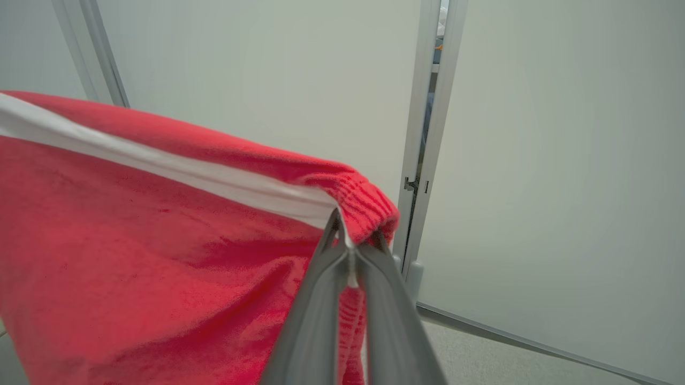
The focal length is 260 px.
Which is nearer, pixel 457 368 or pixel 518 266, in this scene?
pixel 457 368

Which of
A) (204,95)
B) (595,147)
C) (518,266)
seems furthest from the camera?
(204,95)

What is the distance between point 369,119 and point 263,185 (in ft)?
1.35

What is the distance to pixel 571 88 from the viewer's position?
363 millimetres

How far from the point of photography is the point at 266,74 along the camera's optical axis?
54.6 cm

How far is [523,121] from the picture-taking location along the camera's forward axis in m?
0.41

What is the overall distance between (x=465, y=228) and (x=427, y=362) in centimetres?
52.8

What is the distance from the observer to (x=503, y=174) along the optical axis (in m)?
0.45

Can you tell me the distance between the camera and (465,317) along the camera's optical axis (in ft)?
2.05

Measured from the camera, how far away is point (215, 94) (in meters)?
0.62

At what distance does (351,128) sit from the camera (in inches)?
20.77

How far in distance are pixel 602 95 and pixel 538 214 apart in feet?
0.67

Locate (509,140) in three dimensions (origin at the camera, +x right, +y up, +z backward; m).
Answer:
(0.274, 0.083, -0.425)

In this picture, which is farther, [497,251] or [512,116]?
[497,251]

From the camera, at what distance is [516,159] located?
43.3 centimetres

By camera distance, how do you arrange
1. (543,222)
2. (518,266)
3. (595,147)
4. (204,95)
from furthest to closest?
(204,95) > (518,266) > (543,222) > (595,147)

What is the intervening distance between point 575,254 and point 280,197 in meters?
0.57

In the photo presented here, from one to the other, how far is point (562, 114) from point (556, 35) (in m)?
0.11

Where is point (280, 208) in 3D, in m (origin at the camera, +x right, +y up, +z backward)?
(-0.032, -0.009, -0.136)

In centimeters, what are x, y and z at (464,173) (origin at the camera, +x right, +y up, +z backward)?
(22.3, 3.3, -47.8)

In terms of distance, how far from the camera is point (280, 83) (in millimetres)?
544

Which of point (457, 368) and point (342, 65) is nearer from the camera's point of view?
point (457, 368)

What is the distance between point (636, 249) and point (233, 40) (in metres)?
0.83
